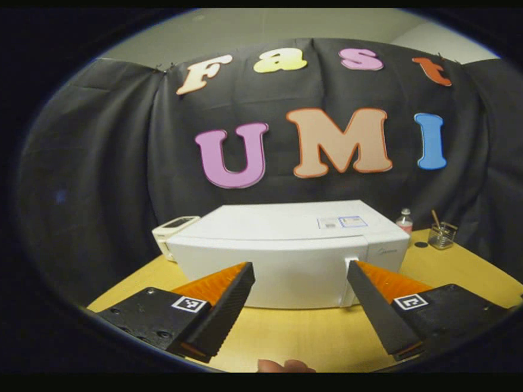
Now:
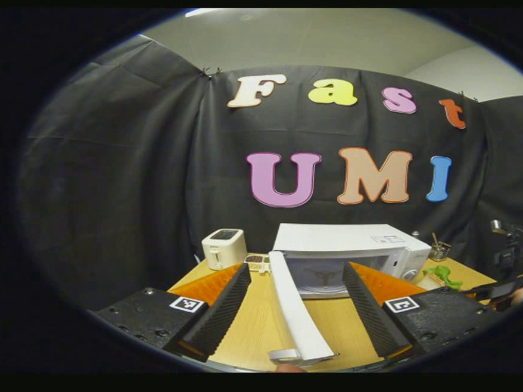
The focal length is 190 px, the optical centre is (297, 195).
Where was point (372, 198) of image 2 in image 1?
[341, 167]
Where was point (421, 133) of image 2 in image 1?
[395, 89]
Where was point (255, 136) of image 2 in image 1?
[202, 116]
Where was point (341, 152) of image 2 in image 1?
[289, 116]
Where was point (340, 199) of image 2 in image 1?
[297, 171]
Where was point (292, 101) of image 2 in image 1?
[237, 76]
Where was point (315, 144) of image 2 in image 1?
[263, 113]
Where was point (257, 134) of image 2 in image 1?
[203, 114]
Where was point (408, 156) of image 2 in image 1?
[381, 114]
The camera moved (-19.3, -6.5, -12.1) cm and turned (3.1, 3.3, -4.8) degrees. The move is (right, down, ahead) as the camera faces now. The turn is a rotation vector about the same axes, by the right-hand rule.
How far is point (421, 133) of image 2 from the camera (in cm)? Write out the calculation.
In image 1: (395, 89)
Lens distortion: too large to triangulate
Estimated depth ~ 67.2 cm
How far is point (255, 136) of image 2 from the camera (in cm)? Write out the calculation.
In image 1: (202, 116)
Lens distortion: too large to triangulate
Estimated depth ~ 69.8 cm
